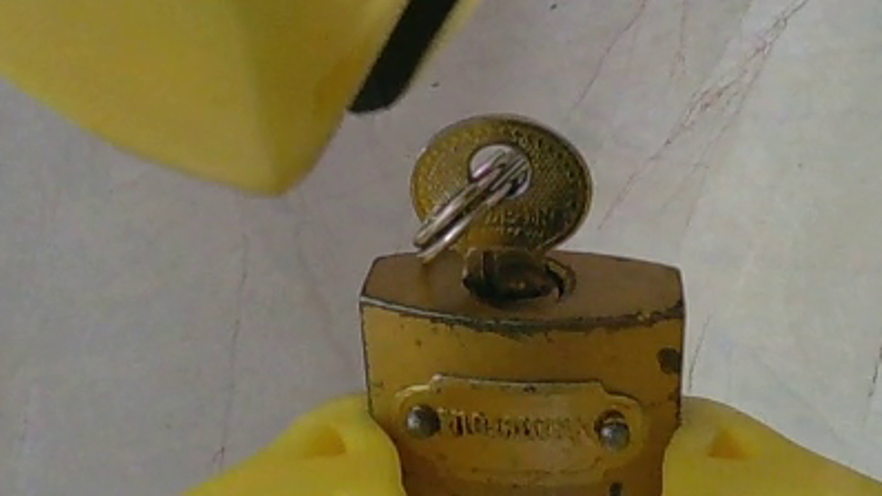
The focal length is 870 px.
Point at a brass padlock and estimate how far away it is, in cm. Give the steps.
Location: (528, 415)
Edges: (368, 395), (679, 395)
Span in pixels = 679 - 368 = 311 px
Physical span ≈ 2.9 cm
Depth = focal length * physical span / span in pixels = 870 * 2.9 / 311 = 8.1 cm
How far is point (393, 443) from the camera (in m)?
0.081
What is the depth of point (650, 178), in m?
0.212
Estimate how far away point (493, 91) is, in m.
0.233
